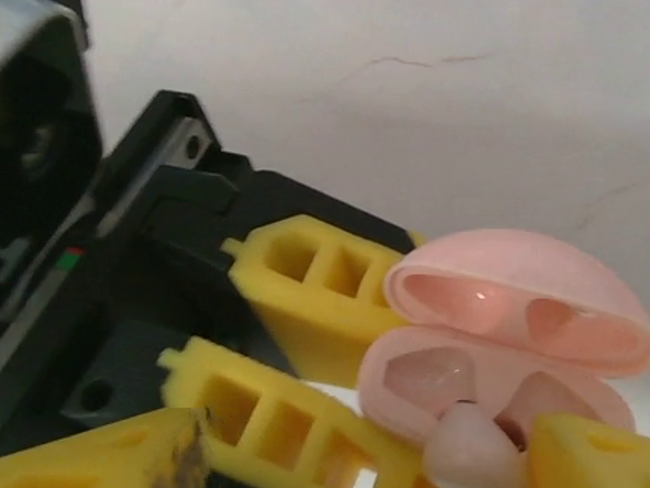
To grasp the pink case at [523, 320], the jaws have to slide right.
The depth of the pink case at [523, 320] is 10.3 centimeters.
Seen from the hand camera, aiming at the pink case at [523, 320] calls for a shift up.
